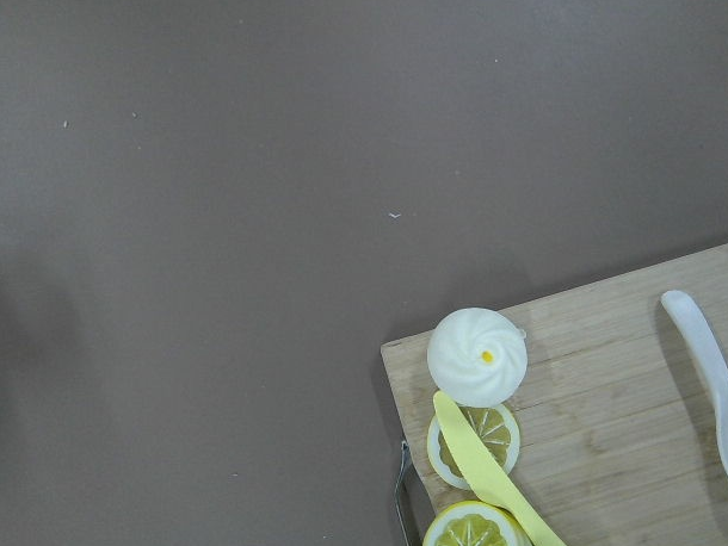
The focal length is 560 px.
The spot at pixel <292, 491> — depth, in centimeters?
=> 35.8 cm
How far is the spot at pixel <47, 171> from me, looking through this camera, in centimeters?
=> 37.5 cm
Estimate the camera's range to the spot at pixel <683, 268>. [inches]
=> 14.3 in
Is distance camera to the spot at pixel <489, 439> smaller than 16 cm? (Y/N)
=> N
